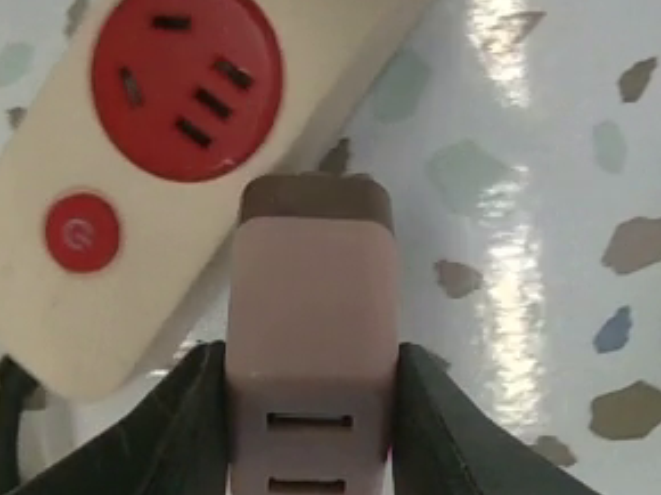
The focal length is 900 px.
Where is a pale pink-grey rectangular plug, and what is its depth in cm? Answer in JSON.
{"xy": [313, 261], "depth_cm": 13.7}
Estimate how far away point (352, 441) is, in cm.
13.4
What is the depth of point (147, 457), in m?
0.095
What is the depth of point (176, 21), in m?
0.156
